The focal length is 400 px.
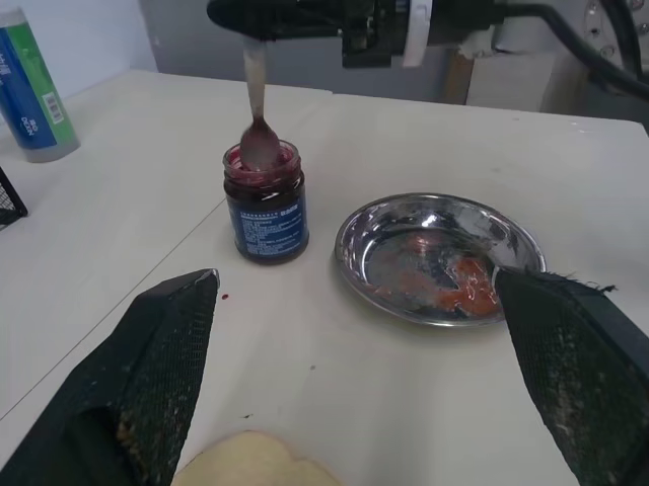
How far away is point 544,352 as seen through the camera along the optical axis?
7.8 centimetres

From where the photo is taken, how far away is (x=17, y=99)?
414 mm

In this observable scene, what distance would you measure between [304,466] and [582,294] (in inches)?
6.23

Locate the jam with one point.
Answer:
(268,215)

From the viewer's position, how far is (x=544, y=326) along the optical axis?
3.05 inches

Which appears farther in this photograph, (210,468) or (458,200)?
(458,200)

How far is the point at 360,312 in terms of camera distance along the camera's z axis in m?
0.27

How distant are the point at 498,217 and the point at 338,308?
14.3 cm

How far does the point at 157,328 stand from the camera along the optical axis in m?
0.07

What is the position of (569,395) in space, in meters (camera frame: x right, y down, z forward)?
(0.044, 0.027, 0.071)

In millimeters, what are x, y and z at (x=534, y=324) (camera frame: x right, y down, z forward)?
(43, 16, 81)

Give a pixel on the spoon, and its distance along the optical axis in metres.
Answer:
(258, 123), 0.270 metres

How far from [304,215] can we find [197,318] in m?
0.22

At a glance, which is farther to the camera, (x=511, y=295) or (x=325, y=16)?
(x=325, y=16)

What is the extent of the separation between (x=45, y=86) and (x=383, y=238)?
39.8 centimetres

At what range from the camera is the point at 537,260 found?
0.27 metres

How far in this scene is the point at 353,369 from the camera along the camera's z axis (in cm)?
23.3

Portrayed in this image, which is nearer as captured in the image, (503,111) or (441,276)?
(441,276)

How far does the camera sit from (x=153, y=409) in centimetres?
6.4
